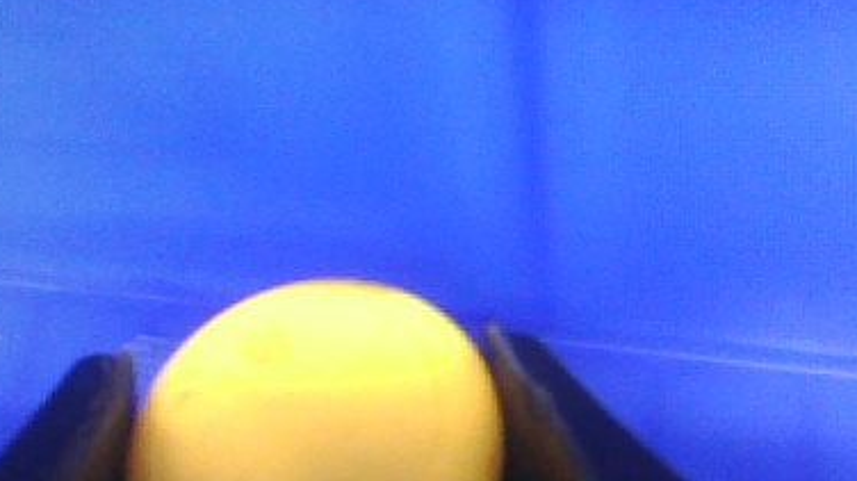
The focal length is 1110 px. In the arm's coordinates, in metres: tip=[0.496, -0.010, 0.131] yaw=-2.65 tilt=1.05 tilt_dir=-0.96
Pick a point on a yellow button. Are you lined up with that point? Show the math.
Yellow button: at (313, 459)
Going straight down, the gripper lands at: (309, 434)
Gap right in the picture ≈ 0.005 m
Gap up in the picture ≈ -0.012 m
Picture right, in the arm's axes = (cos(yaw), sin(yaw)) = (cos(-2.65), sin(-2.65)) = (-0.882, -0.472)
Picture up, in the arm's axes = (-sin(yaw), cos(yaw)) = (0.472, -0.882)
Move = gap right × picture right + gap up × picture up = 0.005 × (-0.882, -0.472) + (-0.012) × (0.472, -0.882) = (-0.010, 0.008) m
Goal = tip + move = (0.496, -0.010) + (-0.010, 0.008) = (0.486, -0.002) m
Length of the move = √((-0.010)² + 0.008²) = 0.013 m
Lined up (within 0.02 m)? 0.013 < 0.02, so yes
